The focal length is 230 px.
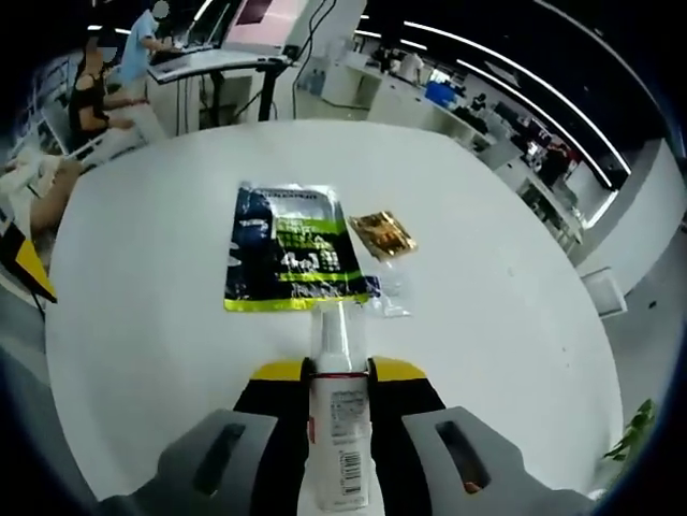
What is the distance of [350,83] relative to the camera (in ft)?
8.54

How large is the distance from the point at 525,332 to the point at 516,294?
6.8 centimetres

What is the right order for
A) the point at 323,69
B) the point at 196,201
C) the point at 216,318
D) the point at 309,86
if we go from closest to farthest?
the point at 216,318
the point at 196,201
the point at 323,69
the point at 309,86

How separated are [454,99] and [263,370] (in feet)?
8.91

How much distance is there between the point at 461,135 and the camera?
1.93 metres

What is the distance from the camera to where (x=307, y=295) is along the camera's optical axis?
0.18 m

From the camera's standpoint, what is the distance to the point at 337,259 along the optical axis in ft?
0.70

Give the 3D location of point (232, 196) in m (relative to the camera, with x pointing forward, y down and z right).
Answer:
(0.231, -0.072, -0.122)

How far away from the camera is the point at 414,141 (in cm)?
54.7

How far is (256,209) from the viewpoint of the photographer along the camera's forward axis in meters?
0.23

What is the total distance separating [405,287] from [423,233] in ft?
0.33

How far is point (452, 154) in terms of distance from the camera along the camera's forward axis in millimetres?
611

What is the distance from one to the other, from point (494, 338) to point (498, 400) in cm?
7.7

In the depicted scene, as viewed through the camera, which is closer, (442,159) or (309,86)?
(442,159)

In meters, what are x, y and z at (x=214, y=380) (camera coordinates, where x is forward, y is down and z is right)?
(0.124, 0.083, -0.087)

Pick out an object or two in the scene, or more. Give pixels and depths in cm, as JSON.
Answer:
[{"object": "slim white plastic bottle", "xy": [337, 425], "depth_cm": 8.9}, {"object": "small gold foil sachet", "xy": [383, 232], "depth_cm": 25.9}, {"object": "round white table", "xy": [515, 324], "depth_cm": 23.7}, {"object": "green-and-black packet", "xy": [292, 246], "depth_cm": 20.7}]

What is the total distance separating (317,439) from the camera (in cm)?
8.7

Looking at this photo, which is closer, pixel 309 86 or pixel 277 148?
pixel 277 148
